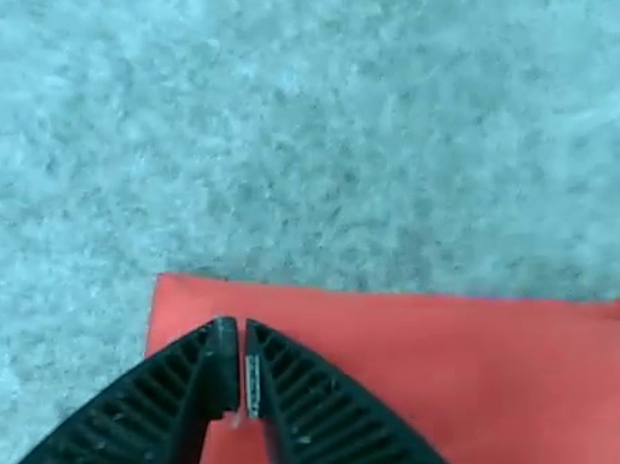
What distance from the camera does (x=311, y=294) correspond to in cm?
14.8

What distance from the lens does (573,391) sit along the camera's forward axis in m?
0.150

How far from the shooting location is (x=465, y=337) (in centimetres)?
14.8

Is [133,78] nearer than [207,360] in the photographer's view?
No

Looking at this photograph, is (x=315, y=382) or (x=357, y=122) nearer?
(x=315, y=382)

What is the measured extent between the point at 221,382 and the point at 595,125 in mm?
122

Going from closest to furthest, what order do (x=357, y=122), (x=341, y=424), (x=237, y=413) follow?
1. (x=341, y=424)
2. (x=237, y=413)
3. (x=357, y=122)

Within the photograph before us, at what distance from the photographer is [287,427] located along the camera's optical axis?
0.320ft

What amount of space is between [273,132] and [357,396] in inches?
2.86

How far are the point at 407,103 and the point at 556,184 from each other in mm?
46

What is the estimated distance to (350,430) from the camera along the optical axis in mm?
96

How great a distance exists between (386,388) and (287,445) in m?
0.053

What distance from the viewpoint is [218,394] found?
120 millimetres

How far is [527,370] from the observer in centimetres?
14.9

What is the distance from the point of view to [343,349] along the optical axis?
0.463 feet

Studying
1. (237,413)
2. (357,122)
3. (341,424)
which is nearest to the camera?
(341,424)

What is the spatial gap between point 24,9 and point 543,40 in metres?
0.129

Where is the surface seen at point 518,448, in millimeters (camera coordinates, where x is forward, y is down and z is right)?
(147, 49, 47)

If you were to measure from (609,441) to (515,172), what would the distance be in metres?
0.068

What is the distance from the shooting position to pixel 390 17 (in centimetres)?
16.1

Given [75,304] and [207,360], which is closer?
[207,360]

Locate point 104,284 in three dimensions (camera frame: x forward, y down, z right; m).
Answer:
(0.144, 0.012, -0.048)

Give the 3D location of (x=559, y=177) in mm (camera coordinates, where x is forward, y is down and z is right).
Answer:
(173, -14, 66)
